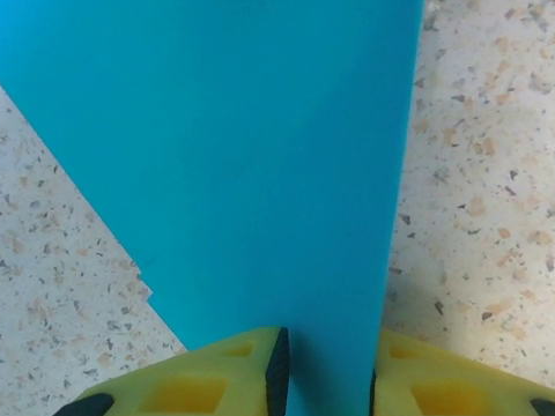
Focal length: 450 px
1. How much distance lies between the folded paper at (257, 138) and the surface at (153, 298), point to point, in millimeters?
approx 49mm
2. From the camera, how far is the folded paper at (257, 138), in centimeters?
Around 9.7cm.
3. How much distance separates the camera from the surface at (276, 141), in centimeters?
Somewhere near 9.5cm.
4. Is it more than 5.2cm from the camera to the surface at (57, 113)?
Yes.
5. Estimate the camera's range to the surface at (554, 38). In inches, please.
Roughly 3.0in.
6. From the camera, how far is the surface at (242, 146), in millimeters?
It's 98mm away.
